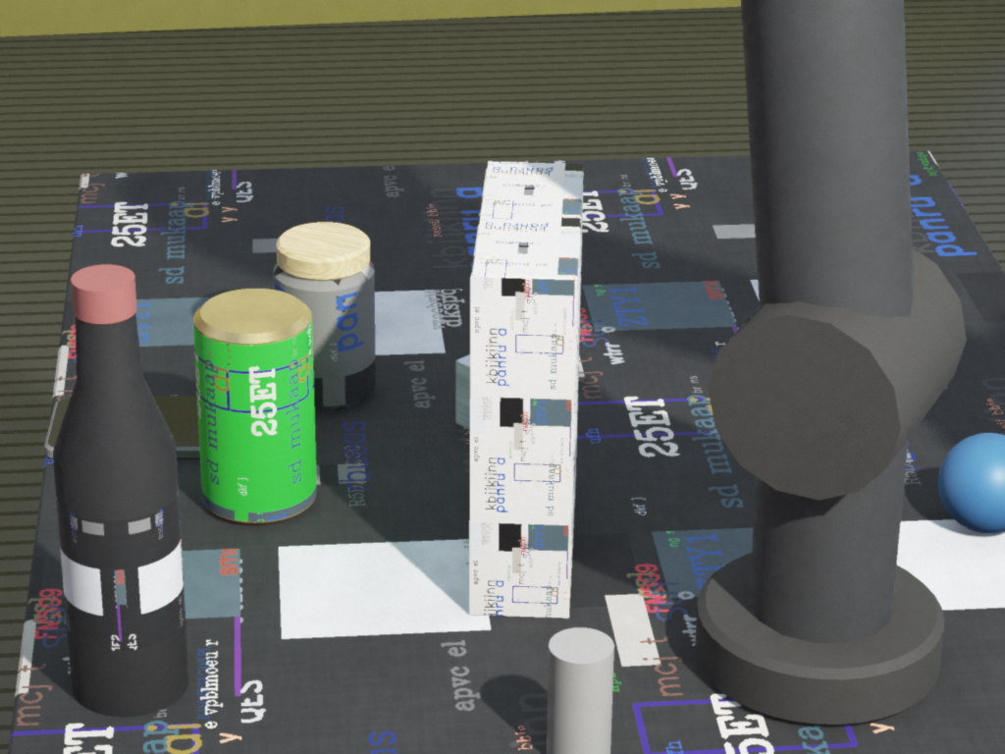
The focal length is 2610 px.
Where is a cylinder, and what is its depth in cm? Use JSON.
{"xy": [580, 692], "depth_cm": 125.7}
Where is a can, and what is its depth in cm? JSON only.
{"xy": [255, 405], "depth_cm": 144.5}
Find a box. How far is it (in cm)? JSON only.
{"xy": [524, 389], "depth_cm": 133.8}
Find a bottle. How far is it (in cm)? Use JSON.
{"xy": [118, 513], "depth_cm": 126.2}
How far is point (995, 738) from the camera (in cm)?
130.7
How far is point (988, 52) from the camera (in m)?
4.449
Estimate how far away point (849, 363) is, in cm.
122.4
